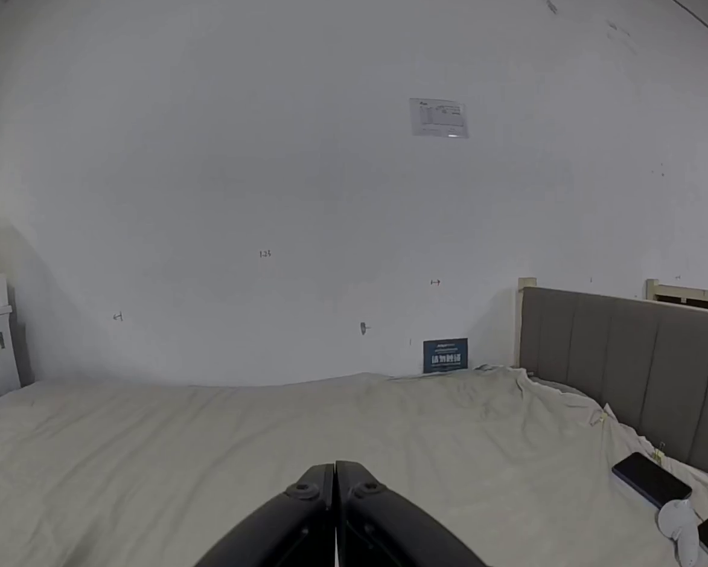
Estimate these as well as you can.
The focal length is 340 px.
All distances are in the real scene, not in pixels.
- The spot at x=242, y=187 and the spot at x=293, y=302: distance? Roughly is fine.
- 46 centimetres.
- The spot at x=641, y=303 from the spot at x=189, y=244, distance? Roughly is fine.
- 138 centimetres.
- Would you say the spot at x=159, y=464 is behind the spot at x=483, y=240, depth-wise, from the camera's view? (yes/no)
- No.
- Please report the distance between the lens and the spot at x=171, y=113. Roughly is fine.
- 115 centimetres.
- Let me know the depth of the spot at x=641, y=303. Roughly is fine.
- 59 centimetres.
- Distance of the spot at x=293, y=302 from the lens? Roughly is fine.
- 120 centimetres.
